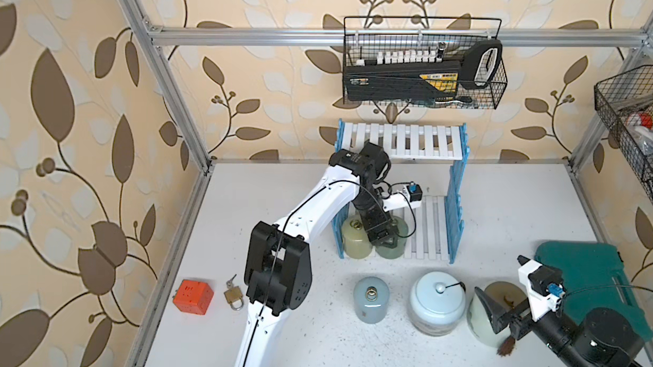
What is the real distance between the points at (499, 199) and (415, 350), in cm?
56.5
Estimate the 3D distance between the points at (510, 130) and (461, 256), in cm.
43.3
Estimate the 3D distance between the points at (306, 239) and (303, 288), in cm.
8.1
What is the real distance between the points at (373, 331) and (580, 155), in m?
0.845
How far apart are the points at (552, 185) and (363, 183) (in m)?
0.745
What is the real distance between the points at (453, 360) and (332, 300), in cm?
30.6
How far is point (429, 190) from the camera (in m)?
1.160
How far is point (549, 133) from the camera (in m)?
1.183
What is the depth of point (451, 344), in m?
0.873
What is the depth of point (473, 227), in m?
1.085
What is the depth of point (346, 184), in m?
0.683
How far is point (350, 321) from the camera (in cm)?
90.9
